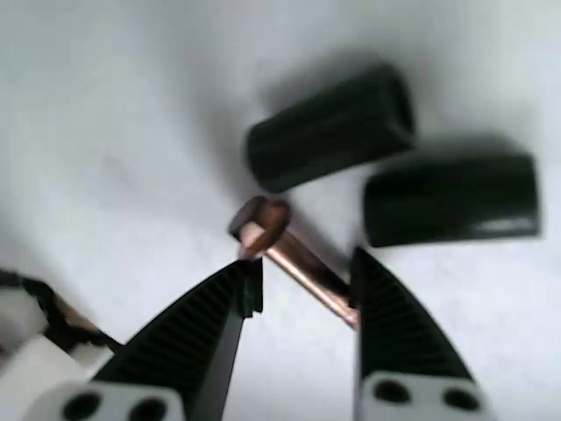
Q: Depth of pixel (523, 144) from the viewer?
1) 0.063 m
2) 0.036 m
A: 1
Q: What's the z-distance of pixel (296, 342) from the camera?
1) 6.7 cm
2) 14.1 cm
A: 2
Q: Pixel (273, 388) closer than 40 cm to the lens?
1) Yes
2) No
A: 1
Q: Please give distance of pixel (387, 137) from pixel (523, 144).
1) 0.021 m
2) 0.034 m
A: 1
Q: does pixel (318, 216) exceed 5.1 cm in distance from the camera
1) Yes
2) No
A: 1
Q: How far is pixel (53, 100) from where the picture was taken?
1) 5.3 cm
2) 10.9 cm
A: 2
